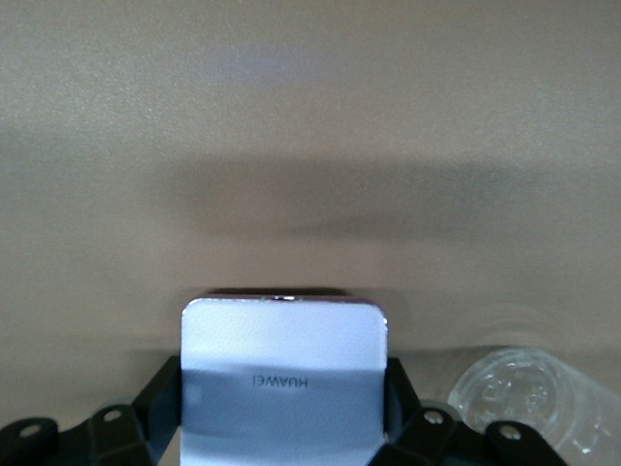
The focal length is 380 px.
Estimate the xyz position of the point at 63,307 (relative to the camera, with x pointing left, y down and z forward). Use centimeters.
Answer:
(9.8, 2.8, 14.6)

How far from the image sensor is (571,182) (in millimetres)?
154

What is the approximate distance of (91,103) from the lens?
0.131 m

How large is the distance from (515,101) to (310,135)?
8.1 cm

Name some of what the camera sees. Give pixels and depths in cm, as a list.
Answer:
- phone [284,375]: 13.0 cm

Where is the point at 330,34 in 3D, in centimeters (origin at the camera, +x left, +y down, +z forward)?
(-0.6, -7.1, 13.3)

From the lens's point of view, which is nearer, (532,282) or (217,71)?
(217,71)

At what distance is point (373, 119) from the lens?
0.141 m

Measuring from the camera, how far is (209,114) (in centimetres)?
13.5

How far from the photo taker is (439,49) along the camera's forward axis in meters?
0.137

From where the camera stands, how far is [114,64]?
129 mm

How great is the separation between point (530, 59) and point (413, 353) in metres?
0.127

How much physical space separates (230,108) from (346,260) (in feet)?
0.239

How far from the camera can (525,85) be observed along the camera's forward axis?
14.3 centimetres

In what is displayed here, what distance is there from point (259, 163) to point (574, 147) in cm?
12.7

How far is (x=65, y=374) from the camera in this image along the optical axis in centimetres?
15.2
